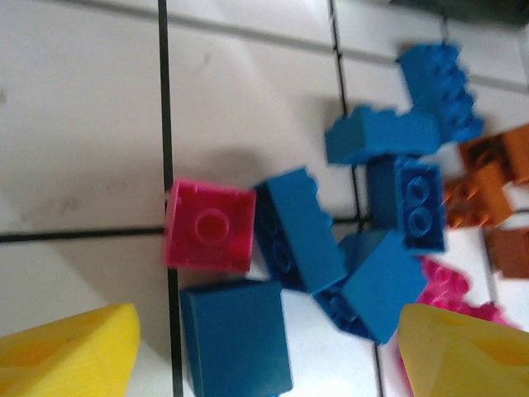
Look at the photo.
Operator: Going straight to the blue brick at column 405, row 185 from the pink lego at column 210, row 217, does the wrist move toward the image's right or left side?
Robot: right
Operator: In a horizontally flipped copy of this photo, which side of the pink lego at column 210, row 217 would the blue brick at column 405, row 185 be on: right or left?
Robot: left
